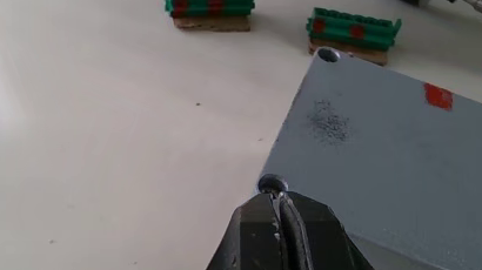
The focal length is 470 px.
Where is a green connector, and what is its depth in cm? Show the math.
Pixel: (361, 32)
Edge pixels: (307, 23), (395, 35)
Span in pixels = √((395 - 307)² + (35 - 23)²) = 89 px
Physical span ≈ 4.8 cm
Distance from the camera = focal length · physical span / span in pixels = 470 · 4.8 / 89 = 25.3 cm
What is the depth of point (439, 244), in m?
0.119
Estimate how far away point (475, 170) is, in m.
0.138
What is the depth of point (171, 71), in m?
0.231
